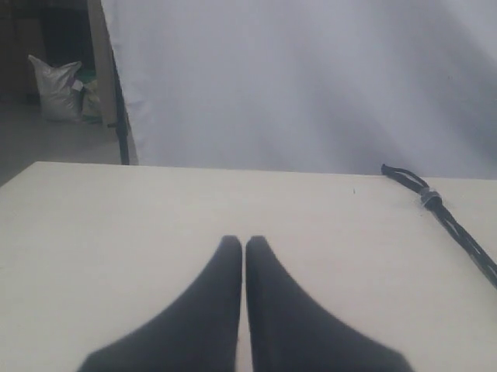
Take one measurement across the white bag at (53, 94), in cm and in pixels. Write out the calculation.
True size ~ 41.5 cm
Opposite edges: (53, 119), (54, 67)
Size in the image = sqrt((54 - 53)**2 + (119 - 67)**2) = 52 px
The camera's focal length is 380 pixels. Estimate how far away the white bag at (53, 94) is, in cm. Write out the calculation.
Distance from the camera = focal length * true size / size in the image = 380 * 41.5 / 52 = 303.3 cm
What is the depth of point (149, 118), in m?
1.000
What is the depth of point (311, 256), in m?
0.488
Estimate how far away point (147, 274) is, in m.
0.449
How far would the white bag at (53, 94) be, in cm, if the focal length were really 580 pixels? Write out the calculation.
Distance from the camera = focal length * true size / size in the image = 580 * 41.5 / 52 = 462.9 cm
